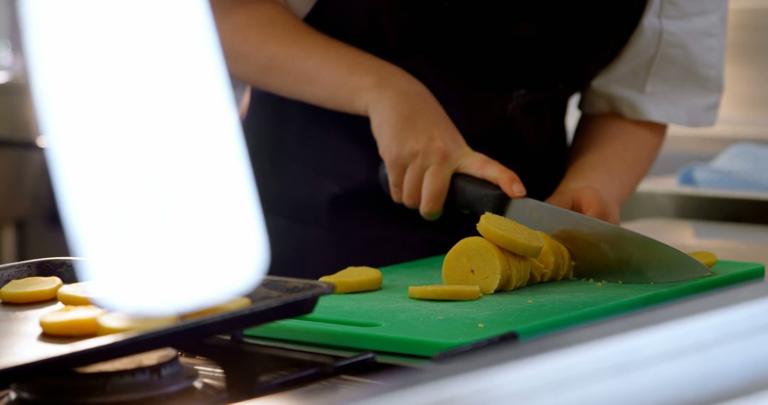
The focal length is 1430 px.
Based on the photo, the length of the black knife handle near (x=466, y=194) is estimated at 0.12 m.
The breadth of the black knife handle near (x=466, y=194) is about 0.03 m.
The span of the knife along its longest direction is 0.31 m.
